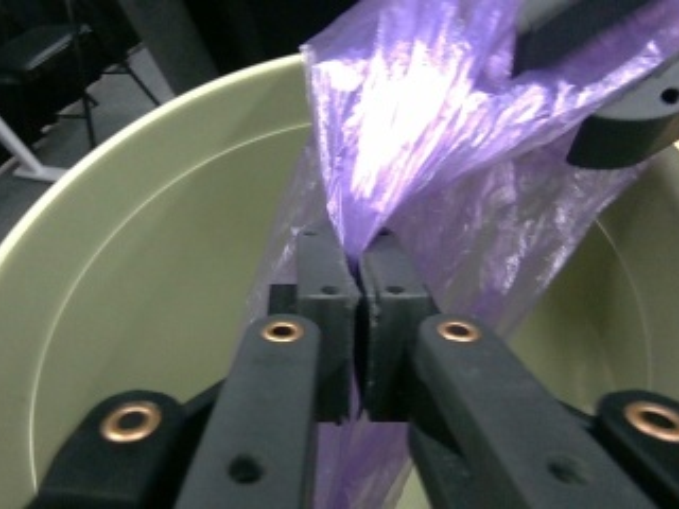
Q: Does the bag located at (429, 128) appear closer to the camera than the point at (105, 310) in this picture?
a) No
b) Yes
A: b
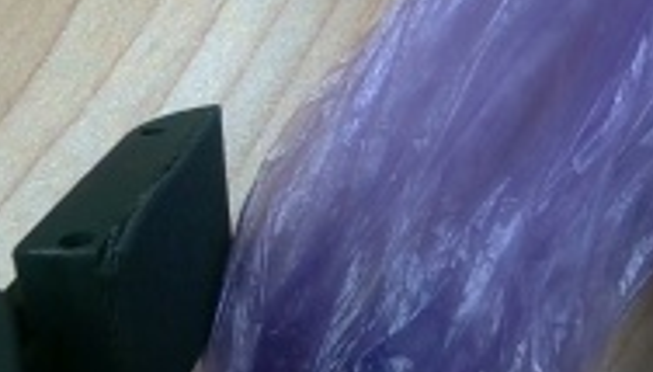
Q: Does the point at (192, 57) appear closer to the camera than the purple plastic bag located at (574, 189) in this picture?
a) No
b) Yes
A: a
